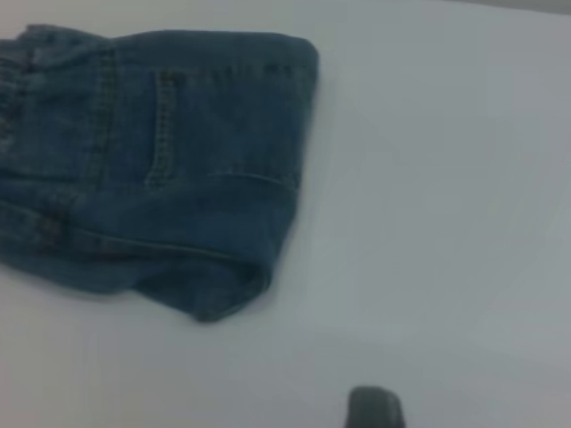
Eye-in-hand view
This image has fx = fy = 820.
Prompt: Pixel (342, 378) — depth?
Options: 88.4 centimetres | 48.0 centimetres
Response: 48.0 centimetres

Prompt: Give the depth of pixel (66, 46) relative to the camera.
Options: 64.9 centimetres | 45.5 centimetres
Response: 64.9 centimetres

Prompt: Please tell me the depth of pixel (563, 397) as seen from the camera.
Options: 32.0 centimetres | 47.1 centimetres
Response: 47.1 centimetres

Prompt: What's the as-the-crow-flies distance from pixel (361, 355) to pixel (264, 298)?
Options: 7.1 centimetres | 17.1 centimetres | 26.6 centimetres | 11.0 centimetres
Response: 7.1 centimetres

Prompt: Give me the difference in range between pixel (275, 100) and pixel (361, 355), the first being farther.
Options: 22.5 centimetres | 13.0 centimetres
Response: 13.0 centimetres

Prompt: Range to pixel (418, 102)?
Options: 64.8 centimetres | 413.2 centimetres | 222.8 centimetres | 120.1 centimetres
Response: 64.8 centimetres

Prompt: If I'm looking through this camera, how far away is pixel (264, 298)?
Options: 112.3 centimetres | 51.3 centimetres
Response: 51.3 centimetres

